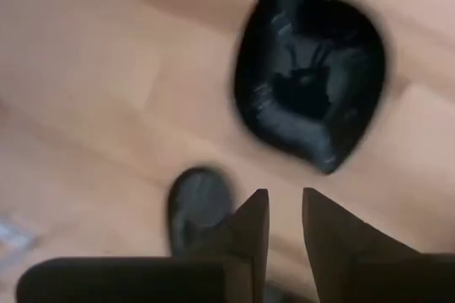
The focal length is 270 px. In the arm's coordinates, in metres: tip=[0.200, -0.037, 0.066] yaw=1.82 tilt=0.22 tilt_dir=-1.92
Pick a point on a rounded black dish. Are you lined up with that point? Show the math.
Rounded black dish: at (309, 80)
Going straight down, the gripper lands at: (297, 160)
Gap right in the picture ≈ 0.005 m
Gap up in the picture ≈ 0.047 m
Picture right, in the arm's axes = (cos(yaw), sin(yaw)) = (cos(1.82), sin(1.82)) = (-0.247, 0.969)
Picture up, in the arm's axes = (-sin(yaw), cos(yaw)) = (-0.969, -0.247)
Move = gap right × picture right + gap up × picture up = 0.005 × (-0.247, 0.969) + 0.047 × (-0.969, -0.247) = (-0.047, -0.007) m
New position = tip + move = (0.200, -0.037) + (-0.047, -0.007) = (0.153, -0.044) m
Distance to move = √((-0.047)² + (-0.007)²) = 0.048 m
Lined up (within 0.02 m)? 0.048 ≥ 0.02, so no
